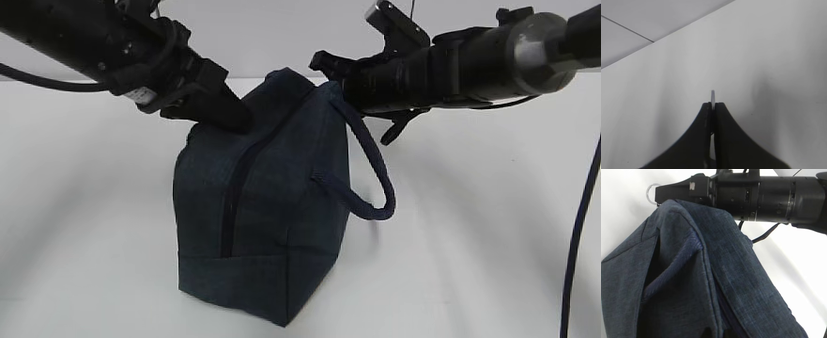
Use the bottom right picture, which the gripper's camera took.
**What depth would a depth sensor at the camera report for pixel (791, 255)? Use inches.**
18.2 inches.

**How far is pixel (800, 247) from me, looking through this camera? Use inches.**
19.0 inches.

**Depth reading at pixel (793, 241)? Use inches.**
18.7 inches.

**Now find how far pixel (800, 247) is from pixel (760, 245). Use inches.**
5.5 inches.

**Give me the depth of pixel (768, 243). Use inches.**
17.2 inches.

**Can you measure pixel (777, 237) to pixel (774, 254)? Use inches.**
2.0 inches.

